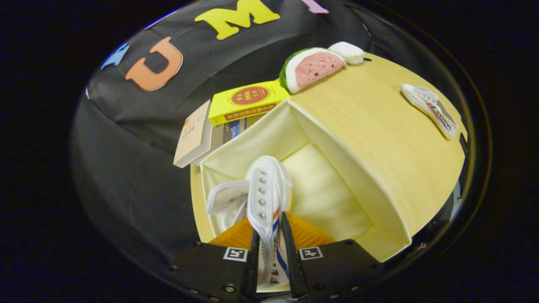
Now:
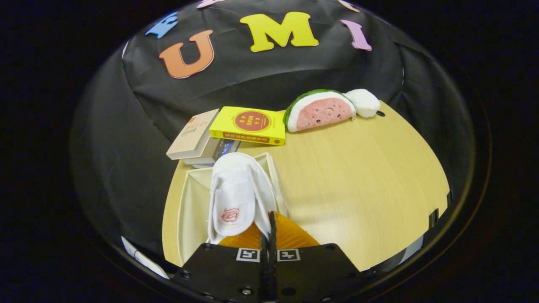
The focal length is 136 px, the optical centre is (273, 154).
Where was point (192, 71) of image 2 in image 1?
[166, 78]
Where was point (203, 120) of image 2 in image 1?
[198, 116]
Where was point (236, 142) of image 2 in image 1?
[242, 121]
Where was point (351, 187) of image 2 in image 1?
[383, 124]
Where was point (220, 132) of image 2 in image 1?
[221, 116]
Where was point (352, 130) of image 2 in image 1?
[351, 76]
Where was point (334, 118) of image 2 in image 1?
[330, 68]
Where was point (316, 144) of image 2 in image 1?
[325, 96]
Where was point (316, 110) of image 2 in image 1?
[310, 64]
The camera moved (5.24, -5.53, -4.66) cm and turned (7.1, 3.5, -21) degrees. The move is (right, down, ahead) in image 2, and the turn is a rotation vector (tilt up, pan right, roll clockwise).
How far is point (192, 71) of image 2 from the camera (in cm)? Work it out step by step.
Same point in image 1: (166, 78)
Lens distortion: too large to triangulate
Depth ≈ 47.6 cm
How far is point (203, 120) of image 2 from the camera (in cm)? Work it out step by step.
Same point in image 1: (198, 116)
Lens distortion: too large to triangulate
Depth ≈ 50.4 cm
